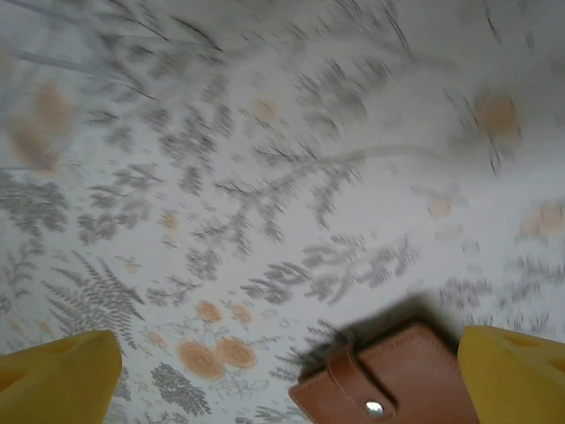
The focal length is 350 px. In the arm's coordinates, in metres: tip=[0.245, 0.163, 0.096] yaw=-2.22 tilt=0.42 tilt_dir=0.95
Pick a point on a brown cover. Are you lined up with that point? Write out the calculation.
Brown cover: at (407, 371)
Going straight down, the gripper lands at: (358, 214)
Error right in the picture ≈ 0.034 m
Error up in the picture ≈ -0.075 m
Picture right, in the arm's axes = (cos(yaw), sin(yaw)) = (cos(-2.22), sin(-2.22)) = (-0.605, -0.797)
Picture up, in the arm's axes = (-sin(yaw), cos(yaw)) = (0.797, -0.605)
Move = error right × picture right + error up × picture up = 0.034 × (-0.605, -0.797) + (-0.075) × (0.797, -0.605) = (-0.080, 0.018) m
Target = tip + move = (0.245, 0.163) + (-0.080, 0.018) = (0.165, 0.181) m
Distance to move = √((-0.080)² + 0.018²) = 0.082 m
Lined up (within 0.02 m)? 0.082 ≥ 0.02, so no
